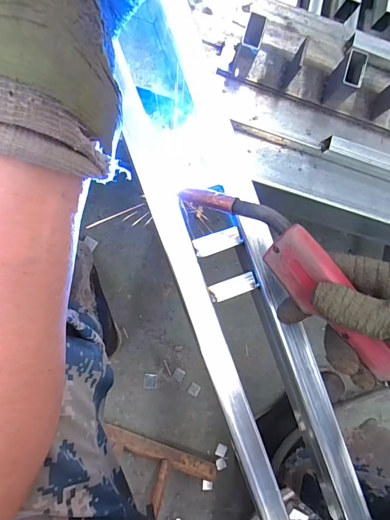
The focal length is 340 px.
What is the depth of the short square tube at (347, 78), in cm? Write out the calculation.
Edges: (366, 54), (325, 105)
Actual size ~ 7.7 cm
Size in pixels = sqrt((366 - 325)**2 + (105 - 54)**2) = 65 px
Distance from the camera = focal length * actual size / size in pixels = 340 * 7.7 / 65 = 40.3 cm
